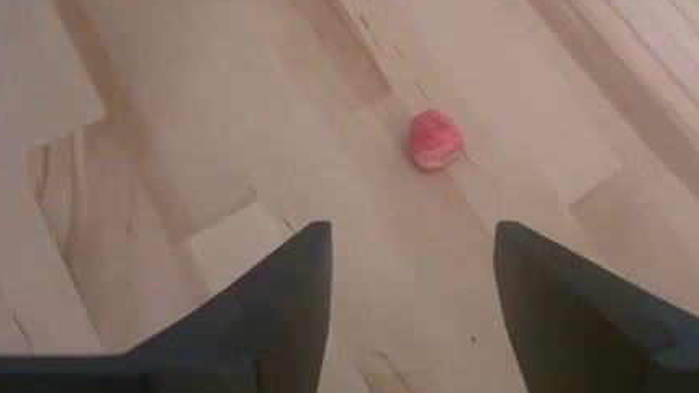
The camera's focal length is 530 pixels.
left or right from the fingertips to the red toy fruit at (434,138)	right
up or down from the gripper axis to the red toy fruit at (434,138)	down
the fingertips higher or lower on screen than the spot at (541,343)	higher
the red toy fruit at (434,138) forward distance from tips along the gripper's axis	6.3 inches
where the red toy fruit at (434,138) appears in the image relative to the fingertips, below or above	above
